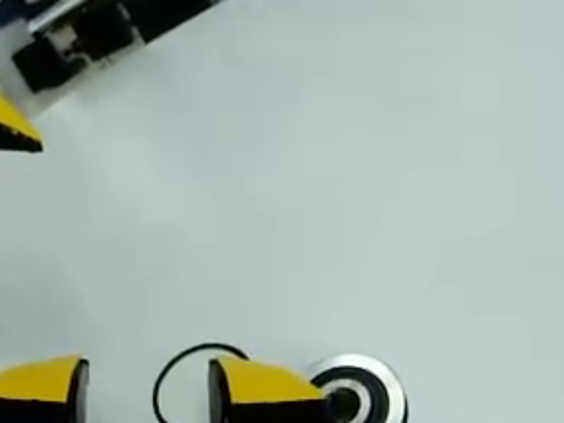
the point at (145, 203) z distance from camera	261 millimeters
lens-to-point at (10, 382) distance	81 millimeters
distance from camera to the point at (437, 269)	175 millimeters
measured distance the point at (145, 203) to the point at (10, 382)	189 millimeters
